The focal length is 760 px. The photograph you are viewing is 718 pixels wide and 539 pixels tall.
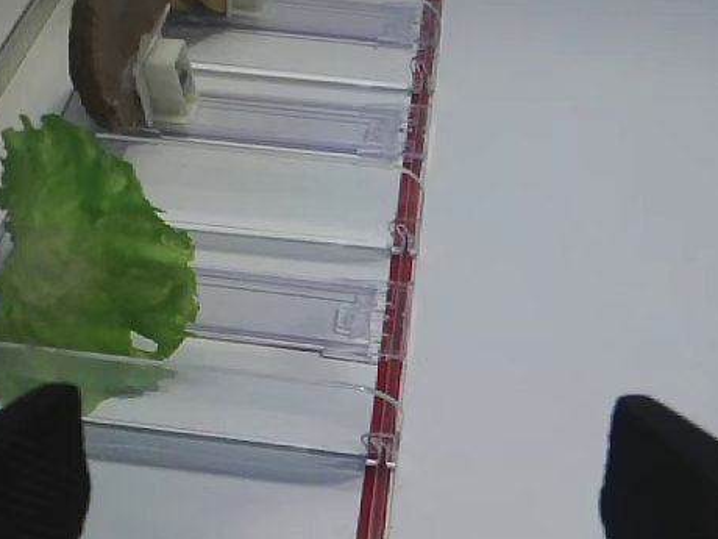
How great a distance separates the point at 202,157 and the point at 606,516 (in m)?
0.32

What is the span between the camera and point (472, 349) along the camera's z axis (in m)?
0.33

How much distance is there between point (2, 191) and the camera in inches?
12.19

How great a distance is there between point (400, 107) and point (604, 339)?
17.2 centimetres

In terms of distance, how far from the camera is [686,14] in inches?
18.96

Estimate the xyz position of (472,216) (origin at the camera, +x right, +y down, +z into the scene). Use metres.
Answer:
(0.056, -0.026, 0.377)

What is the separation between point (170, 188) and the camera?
383 mm

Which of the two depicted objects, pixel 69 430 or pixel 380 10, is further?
pixel 380 10

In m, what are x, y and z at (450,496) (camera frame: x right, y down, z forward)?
(0.035, 0.087, 0.292)

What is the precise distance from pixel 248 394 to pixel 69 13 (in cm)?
28.6

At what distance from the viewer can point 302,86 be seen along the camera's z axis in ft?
1.42

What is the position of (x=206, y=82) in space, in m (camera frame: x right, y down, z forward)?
(-0.086, -0.106, 0.432)

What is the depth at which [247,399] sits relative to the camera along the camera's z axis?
31.4 centimetres

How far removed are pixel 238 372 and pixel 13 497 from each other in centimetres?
22.5

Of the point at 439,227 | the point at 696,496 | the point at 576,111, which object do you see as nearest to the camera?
the point at 696,496

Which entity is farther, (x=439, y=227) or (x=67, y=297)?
(x=439, y=227)

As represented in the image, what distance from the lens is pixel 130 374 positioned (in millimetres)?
309

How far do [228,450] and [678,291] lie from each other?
214 millimetres

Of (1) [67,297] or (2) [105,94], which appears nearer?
(1) [67,297]

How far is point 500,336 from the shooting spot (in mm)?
335

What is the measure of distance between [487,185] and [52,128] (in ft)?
0.69

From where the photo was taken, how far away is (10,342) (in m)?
0.30

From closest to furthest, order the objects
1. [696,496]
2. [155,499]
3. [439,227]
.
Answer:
[696,496]
[155,499]
[439,227]
